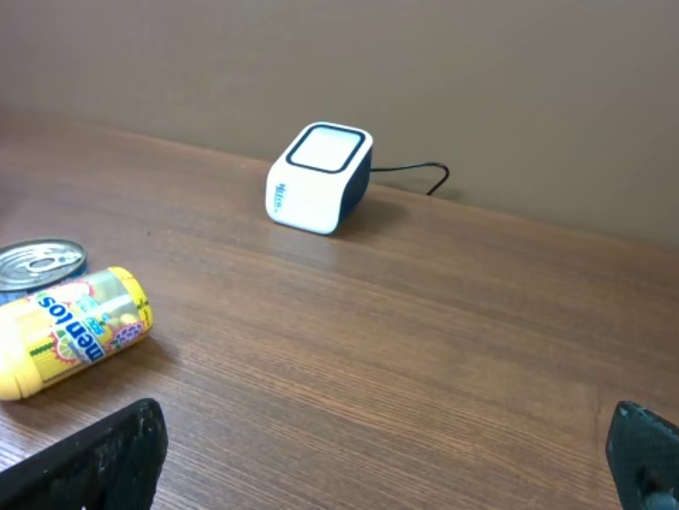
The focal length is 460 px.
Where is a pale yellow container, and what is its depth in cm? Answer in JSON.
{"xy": [34, 339], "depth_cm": 26.9}
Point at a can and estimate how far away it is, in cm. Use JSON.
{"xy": [38, 262], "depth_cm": 35.5}
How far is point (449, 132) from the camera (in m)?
0.591
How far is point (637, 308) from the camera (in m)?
0.444
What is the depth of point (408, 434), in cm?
29.2
